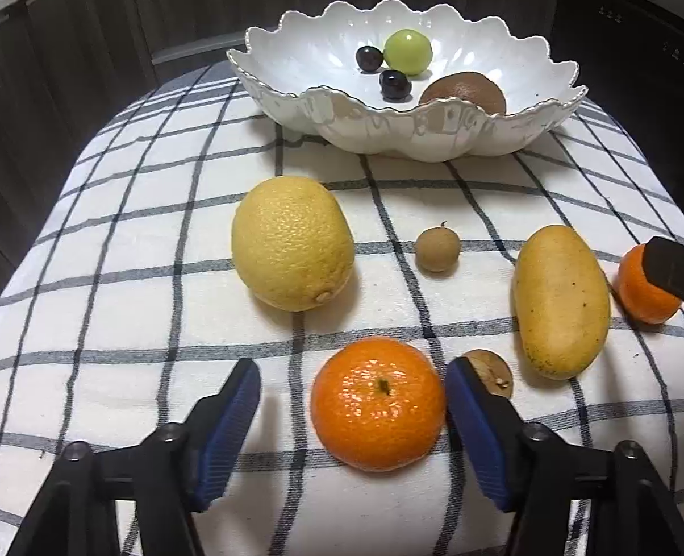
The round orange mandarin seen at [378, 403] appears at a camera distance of 10.1 cm.
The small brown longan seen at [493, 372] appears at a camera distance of 11.8 cm.
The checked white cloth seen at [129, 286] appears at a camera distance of 17.6 cm.
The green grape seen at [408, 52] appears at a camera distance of 27.3 cm.
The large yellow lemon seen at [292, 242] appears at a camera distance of 12.9 cm.
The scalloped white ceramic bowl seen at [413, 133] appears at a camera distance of 17.1 cm.
